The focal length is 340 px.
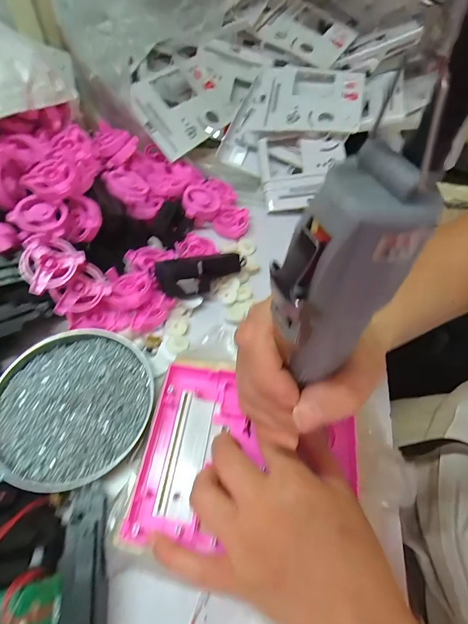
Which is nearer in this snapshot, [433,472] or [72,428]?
[72,428]

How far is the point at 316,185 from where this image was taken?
0.473 meters

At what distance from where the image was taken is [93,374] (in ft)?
1.012

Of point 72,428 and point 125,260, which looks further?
point 125,260

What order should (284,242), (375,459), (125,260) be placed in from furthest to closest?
(284,242) > (125,260) > (375,459)

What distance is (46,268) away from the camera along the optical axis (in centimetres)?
32.5

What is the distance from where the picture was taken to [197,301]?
37.8cm

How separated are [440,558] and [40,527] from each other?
344 mm

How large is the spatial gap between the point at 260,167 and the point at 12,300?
1.196 feet

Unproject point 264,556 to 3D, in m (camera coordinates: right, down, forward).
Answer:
(0.017, 0.139, 0.193)

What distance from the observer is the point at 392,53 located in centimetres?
52.3

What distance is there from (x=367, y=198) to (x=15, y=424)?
0.315 m

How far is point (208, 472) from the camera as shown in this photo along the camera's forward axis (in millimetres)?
229

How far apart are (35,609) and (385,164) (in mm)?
299

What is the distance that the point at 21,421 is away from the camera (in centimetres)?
28.2

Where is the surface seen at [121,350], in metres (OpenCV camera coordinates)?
(-0.110, 0.037, 0.331)

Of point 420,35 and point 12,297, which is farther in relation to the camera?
point 420,35

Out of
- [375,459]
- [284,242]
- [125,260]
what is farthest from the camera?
[284,242]

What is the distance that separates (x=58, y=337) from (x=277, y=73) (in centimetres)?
47.9

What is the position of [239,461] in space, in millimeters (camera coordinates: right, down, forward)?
(4, 100, 227)

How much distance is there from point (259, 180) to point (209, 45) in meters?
0.221

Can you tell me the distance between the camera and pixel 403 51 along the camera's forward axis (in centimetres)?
52.1

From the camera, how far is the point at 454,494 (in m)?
0.318
